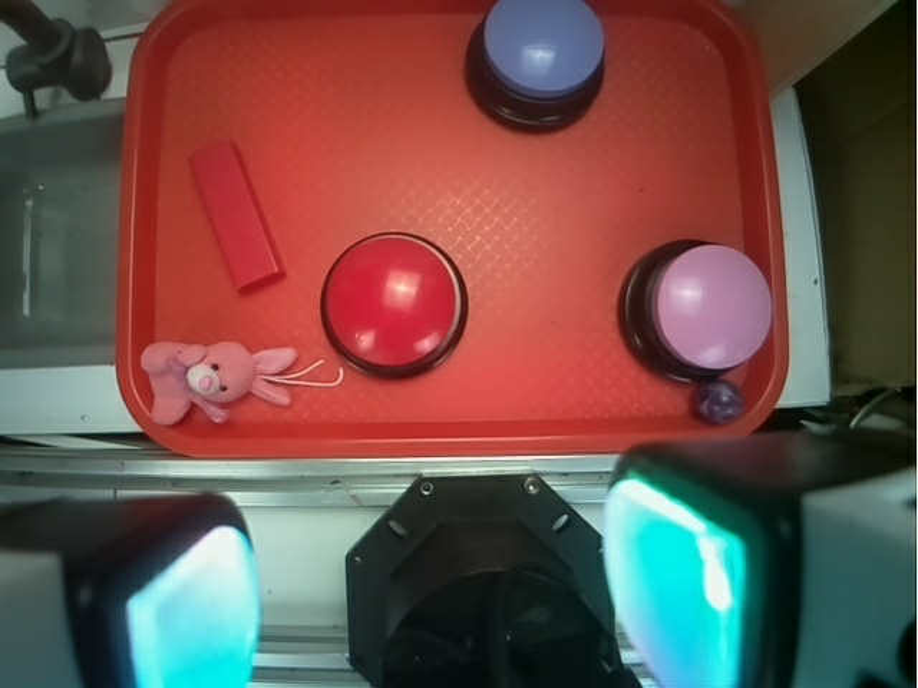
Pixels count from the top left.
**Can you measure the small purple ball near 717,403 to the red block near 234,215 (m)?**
Approx. 0.310m

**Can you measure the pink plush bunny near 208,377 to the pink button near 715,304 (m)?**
Approx. 0.289m

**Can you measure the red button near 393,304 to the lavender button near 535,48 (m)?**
Approx. 0.169m

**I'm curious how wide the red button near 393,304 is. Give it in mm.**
Approx. 80mm

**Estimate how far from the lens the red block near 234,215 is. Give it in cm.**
Approx. 28.3cm

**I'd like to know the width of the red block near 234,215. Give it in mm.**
Approx. 32mm

